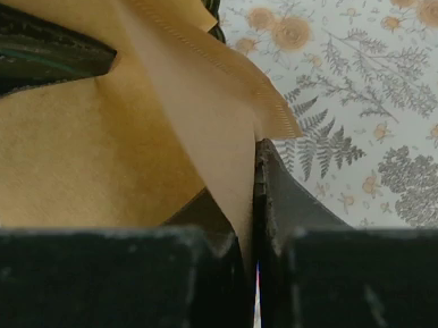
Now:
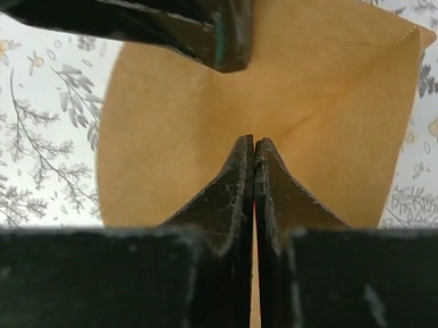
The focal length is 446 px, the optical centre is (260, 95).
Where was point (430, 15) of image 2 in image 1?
[339, 96]
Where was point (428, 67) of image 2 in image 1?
[349, 139]
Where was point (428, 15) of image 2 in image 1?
[337, 96]
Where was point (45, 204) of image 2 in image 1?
out of view
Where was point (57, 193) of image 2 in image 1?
out of view
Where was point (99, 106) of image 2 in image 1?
hidden
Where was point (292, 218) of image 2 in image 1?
on the gripper
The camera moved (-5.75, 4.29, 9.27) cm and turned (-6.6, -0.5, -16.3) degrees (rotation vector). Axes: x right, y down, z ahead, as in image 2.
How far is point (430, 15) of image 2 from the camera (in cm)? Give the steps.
Match in image 1: (339, 96)
Lens distortion: small
With the camera's turn undone = (339, 96) rotated by (6.6, 0.5, 16.3) degrees = (347, 68)
Disparity in x = 347 - 430 = -83 px
Pixels from centre = 347 - 260 = 87 px
Depth = (focal length * move right - pixels from centre * move ahead) / disparity = (446 * (-5.75) - 87 * 9.27) / (-83) = (-2564.5 - 806.49) / (-83) = -3370.99 / (-83) = 40.6 cm
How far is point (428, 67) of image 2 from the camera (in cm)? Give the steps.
Match in image 1: (349, 139)
Lens distortion: small
With the camera's turn undone = (349, 139) rotated by (6.6, 0.5, 16.3) degrees = (344, 112)
Disparity in x = 344 - 428 = -84 px
Pixels from centre = 344 - 260 = 84 px
Depth = (focal length * move right - pixels from centre * move ahead) / disparity = (446 * (-5.75) - 84 * 9.27) / (-84) = (-2564.5 - 778.68) / (-84) = -3343.18 / (-84) = 39.8 cm
